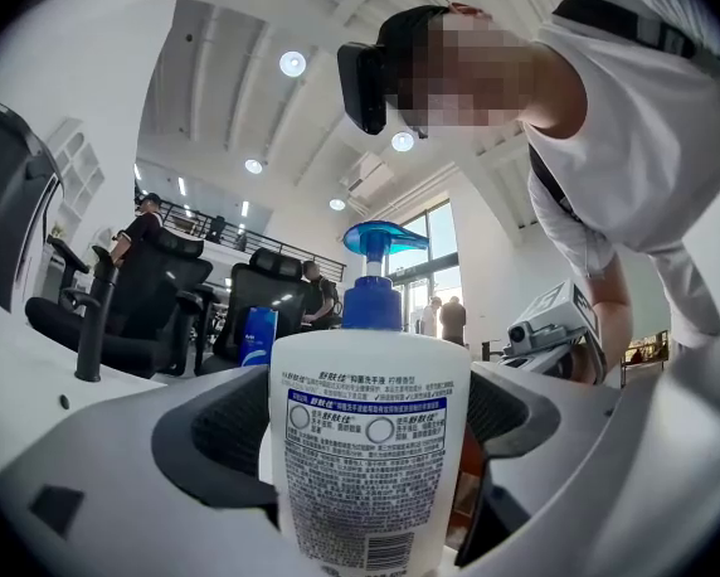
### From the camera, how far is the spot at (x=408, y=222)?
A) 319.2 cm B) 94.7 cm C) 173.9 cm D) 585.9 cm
D

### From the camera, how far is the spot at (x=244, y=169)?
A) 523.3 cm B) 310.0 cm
A

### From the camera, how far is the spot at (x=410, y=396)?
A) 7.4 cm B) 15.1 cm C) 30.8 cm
A

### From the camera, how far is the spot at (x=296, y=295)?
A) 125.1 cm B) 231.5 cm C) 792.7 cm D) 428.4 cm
A

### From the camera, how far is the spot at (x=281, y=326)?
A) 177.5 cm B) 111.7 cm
B

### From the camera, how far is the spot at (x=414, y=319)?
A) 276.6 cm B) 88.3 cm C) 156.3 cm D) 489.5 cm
D

